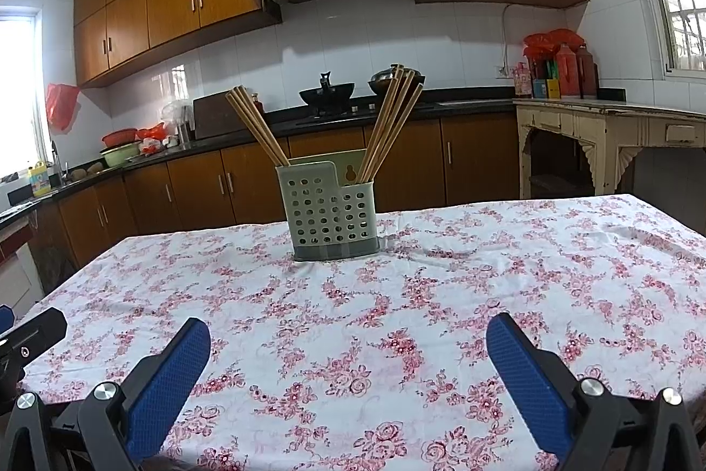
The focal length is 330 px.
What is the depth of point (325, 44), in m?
1.93
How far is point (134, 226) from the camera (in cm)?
183.5
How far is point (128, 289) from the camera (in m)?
0.45
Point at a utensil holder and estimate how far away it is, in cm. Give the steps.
Pixel: (330, 212)
Opposite edges: (286, 212), (373, 200)
Size in the image = √((373 - 286)² + (212 - 200)²) = 88 px
Real size ≈ 12.3 cm
Distance from the camera = focal length × real size / size in the image = 330 × 12.3 / 88 = 46.1 cm
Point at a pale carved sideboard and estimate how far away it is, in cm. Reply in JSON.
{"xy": [612, 131], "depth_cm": 71.3}
